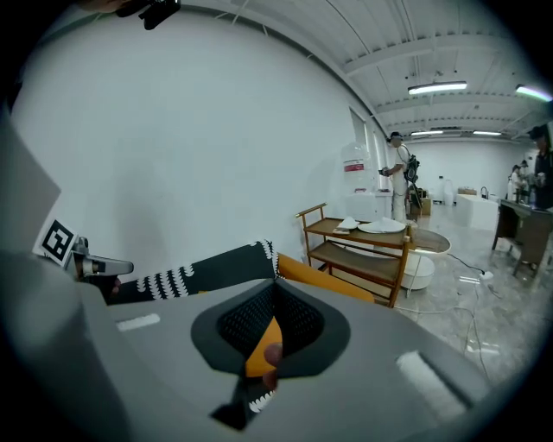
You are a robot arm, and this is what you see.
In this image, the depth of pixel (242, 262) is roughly 27 inches.
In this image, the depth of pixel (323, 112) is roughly 46 inches.
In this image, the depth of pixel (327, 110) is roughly 48 inches.
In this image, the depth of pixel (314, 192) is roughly 44 inches.
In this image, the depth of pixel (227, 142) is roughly 26 inches.
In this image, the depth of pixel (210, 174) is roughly 25 inches.
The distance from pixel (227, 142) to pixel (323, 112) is 46 inches.
